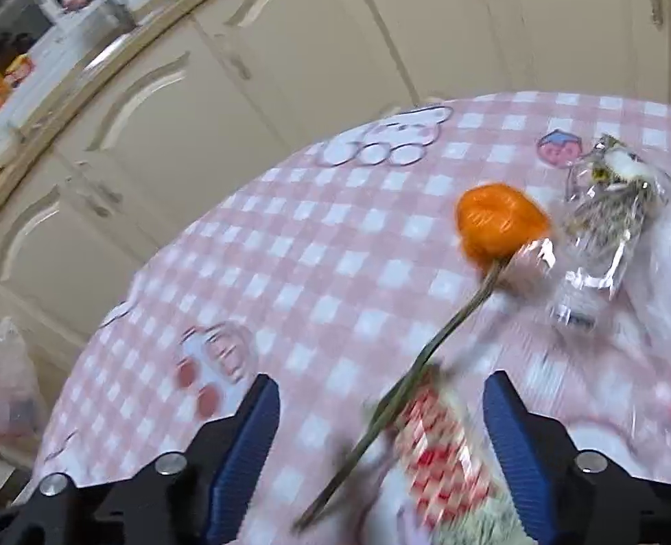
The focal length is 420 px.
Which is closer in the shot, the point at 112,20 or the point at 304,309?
the point at 304,309

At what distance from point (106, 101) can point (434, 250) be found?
917mm

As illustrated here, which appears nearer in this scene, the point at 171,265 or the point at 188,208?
the point at 171,265

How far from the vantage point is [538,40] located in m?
0.676

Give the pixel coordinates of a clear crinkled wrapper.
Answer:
(606, 222)

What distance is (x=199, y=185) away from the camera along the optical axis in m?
1.026

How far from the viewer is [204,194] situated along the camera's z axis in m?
1.044

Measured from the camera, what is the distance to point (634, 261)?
10.4 cm

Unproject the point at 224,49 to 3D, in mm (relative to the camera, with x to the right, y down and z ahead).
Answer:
(-274, -523, 880)

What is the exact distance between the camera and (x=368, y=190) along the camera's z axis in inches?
8.40

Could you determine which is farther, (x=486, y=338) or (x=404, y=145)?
(x=404, y=145)

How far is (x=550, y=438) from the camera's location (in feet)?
0.264

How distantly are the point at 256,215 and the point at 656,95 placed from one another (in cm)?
72.0

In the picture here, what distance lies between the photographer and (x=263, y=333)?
196 mm

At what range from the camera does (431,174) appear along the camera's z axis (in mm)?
198

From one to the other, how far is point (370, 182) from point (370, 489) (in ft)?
0.485

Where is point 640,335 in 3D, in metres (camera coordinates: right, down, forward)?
(0.100, 0.021, 0.112)

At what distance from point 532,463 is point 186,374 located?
0.179 metres

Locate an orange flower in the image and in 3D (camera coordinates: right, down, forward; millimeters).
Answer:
[499, 228], at (50, -14, 123)
